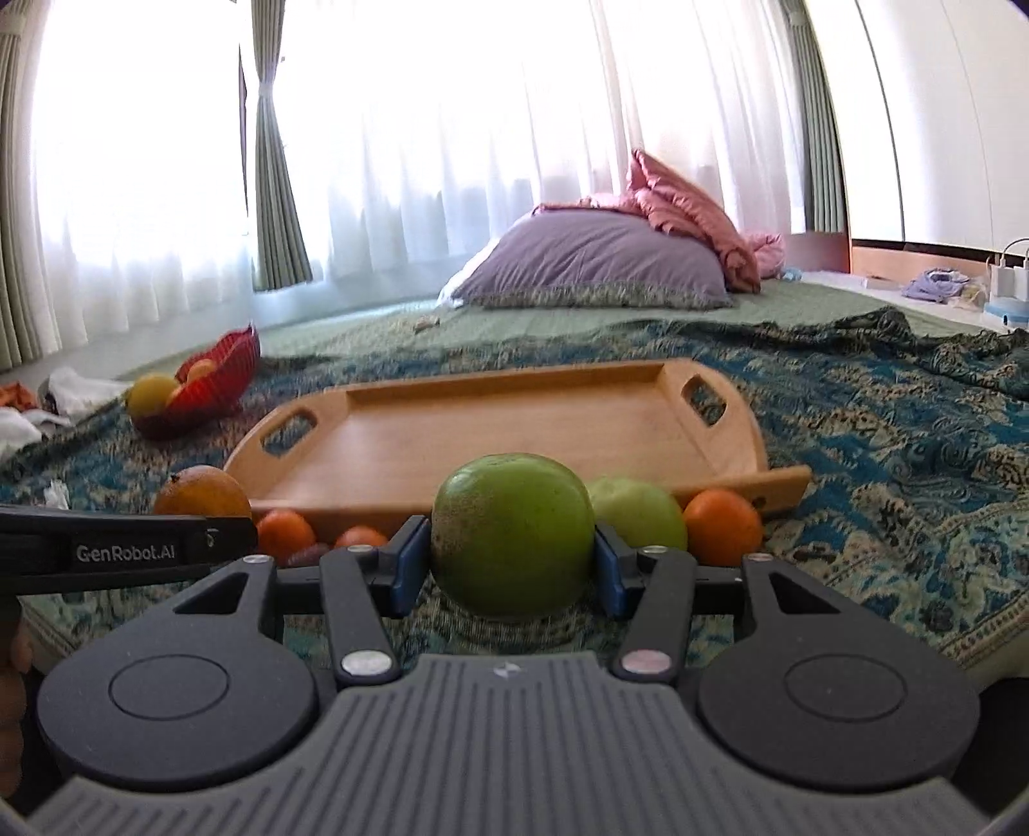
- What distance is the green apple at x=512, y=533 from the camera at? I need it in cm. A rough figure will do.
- 11 centimetres
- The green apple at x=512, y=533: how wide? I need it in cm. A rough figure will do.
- 4 centimetres
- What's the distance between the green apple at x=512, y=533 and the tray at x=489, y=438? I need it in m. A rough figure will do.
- 0.25 metres
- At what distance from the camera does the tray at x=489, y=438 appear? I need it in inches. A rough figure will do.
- 14 inches
